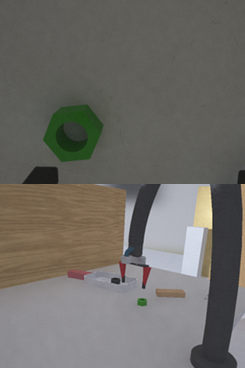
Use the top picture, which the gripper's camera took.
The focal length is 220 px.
Input: how far away is the surface at 190,159 from the camera in this shot
Round it. Tell me briefly.
Output: Its depth is about 0.16 m.
Input: Could you estimate how far the surface at 64,91 is from the camera? Round it. Tell me briefly.
Output: Maybe 0.15 m.
Input: Tell me the distance from the camera to the nut at pixel 68,144. Round it. Tell me briefly.
Output: 0.14 m, roughly.
Input: Compute the depth of the surface at 101,57 in camera coordinates. Round it. Tell me briefly.
Output: I'd estimate 0.14 m.
Input: Report the depth value at the surface at 173,169. Round it. Tell me briefly.
Output: Roughly 0.16 m from the viewpoint.
Input: Is the surface at 159,54 less than 0.06 m out from the lens? Write 1 for yes and 0 for no.
Output: 0
Input: For this image, determine the depth of the surface at 30,0. Round it. Tell me briefly.
Output: About 0.14 m from the camera.
